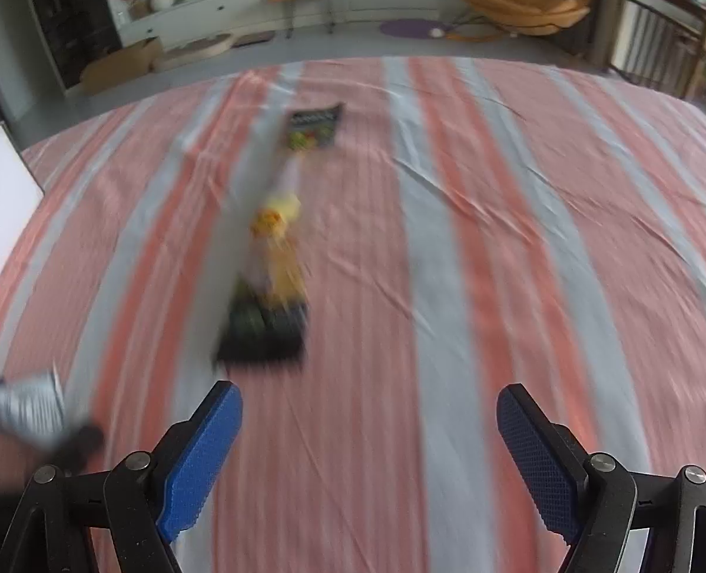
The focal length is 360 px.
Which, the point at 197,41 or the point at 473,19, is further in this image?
the point at 197,41

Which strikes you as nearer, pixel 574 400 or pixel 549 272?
pixel 574 400

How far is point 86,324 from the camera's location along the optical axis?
16.9cm

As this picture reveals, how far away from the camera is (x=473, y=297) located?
6.36 inches

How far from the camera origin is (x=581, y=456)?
0.218 feet

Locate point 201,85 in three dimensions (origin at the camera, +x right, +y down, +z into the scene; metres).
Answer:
(-0.174, -0.229, 0.341)

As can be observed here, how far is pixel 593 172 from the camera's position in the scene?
0.692ft

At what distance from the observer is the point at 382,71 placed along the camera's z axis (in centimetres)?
31.2

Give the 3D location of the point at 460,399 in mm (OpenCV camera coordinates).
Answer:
(43, 45, 135)

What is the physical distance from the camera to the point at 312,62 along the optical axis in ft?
1.120

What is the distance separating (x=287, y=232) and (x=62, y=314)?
158 millimetres

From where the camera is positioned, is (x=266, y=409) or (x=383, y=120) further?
(x=383, y=120)

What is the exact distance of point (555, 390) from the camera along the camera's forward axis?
0.132 meters

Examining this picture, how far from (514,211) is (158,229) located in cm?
21.8

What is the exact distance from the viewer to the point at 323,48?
1.649 metres

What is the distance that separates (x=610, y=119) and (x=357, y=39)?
75.21 inches

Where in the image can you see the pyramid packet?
(33, 405)

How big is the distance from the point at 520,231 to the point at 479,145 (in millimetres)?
84
